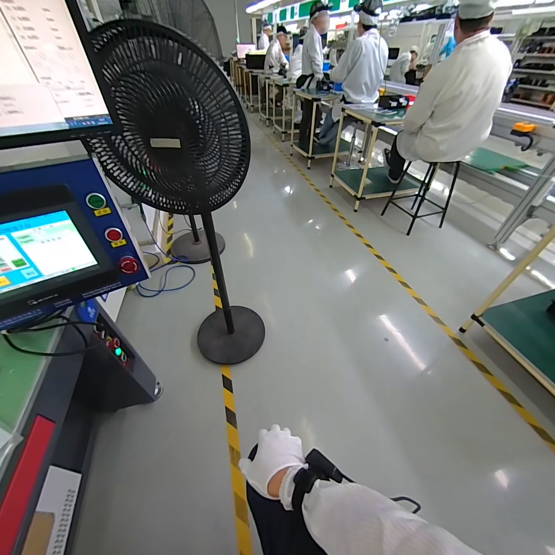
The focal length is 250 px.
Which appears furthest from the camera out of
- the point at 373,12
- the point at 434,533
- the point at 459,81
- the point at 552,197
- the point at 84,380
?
the point at 373,12

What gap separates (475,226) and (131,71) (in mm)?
2383

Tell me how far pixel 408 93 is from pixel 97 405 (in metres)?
3.14

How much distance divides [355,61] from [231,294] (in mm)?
2311

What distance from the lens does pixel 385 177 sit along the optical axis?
8.341 feet

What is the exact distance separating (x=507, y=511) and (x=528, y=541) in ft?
0.25

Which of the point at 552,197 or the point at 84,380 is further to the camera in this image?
the point at 552,197

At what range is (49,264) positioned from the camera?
1.554 feet

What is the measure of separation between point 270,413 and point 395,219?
6.105 ft

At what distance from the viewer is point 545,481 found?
3.098ft

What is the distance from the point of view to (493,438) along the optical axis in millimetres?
1054

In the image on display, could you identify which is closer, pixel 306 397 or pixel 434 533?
pixel 434 533

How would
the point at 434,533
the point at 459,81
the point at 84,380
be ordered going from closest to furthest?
the point at 434,533 → the point at 84,380 → the point at 459,81

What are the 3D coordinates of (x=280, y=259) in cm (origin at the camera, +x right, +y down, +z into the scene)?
(2.7, -14.4, 193.3)

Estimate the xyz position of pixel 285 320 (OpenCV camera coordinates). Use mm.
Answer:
(47, 245, 1391)

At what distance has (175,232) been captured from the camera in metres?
2.06

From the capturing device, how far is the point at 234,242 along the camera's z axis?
1967 millimetres

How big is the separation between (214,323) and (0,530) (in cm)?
105.6

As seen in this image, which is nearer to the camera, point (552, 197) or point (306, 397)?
point (306, 397)

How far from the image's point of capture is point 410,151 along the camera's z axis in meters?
1.77

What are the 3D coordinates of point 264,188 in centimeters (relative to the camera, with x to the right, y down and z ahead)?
(-10.2, -69.6, 193.0)

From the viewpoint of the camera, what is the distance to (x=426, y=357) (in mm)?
1361

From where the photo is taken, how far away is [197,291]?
161.9 cm
